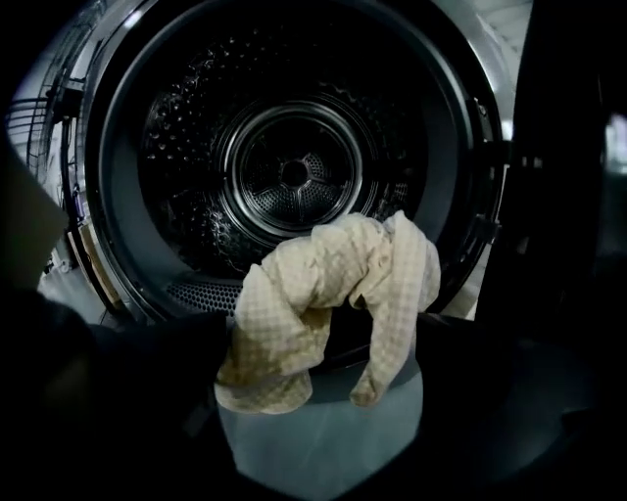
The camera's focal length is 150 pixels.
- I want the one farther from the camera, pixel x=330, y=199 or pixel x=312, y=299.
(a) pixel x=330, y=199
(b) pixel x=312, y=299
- (a)
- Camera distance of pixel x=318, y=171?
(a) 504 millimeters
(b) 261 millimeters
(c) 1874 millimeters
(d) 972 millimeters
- (a)
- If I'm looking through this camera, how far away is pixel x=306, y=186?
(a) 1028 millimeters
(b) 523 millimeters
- (b)
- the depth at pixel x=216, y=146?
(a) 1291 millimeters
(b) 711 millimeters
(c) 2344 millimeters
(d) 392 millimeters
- (d)
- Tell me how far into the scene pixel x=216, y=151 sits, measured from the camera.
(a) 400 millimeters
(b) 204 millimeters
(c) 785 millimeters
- (a)
